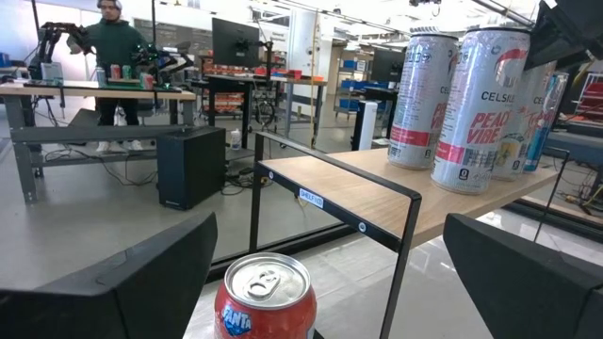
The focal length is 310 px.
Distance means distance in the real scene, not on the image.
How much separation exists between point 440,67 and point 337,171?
168 mm

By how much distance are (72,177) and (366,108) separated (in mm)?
2676

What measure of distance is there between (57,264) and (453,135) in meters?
2.014

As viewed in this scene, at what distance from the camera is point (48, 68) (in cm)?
205.3

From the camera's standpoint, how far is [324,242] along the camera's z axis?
0.486m

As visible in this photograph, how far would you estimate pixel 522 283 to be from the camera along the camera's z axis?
0.075 meters

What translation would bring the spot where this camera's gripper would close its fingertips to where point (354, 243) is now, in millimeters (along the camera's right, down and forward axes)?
(71, 95, 382)

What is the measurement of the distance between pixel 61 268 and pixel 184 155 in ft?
3.184

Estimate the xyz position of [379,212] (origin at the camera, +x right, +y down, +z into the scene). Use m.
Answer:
(0.061, 0.032, 0.247)

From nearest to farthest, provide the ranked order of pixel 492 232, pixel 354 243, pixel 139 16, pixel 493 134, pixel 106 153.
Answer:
pixel 492 232
pixel 493 134
pixel 354 243
pixel 106 153
pixel 139 16

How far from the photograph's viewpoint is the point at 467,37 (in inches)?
12.07

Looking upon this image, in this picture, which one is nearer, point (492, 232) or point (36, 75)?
point (492, 232)

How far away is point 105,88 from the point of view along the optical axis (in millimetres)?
2257

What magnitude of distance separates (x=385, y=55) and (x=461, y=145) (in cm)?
421.6

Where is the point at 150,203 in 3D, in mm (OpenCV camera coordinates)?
(-1202, 243, 2373)

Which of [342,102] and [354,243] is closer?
[354,243]

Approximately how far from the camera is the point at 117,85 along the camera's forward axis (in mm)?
2426

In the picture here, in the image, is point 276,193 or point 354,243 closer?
point 354,243

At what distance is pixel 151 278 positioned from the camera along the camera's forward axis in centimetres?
6.7

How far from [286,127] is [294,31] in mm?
1635

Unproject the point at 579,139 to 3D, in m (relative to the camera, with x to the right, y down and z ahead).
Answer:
(0.937, -0.112, 1.026)

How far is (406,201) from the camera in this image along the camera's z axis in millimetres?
280

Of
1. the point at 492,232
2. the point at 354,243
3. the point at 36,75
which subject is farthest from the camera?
the point at 36,75

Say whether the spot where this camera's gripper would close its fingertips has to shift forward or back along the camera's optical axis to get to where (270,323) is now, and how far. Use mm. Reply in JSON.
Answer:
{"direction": "forward", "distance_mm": 59}

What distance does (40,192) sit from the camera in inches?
93.54

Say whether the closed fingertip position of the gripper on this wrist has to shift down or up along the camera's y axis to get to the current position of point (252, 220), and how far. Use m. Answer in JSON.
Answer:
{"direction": "down", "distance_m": 0.039}

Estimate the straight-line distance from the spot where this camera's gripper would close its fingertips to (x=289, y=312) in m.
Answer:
0.089
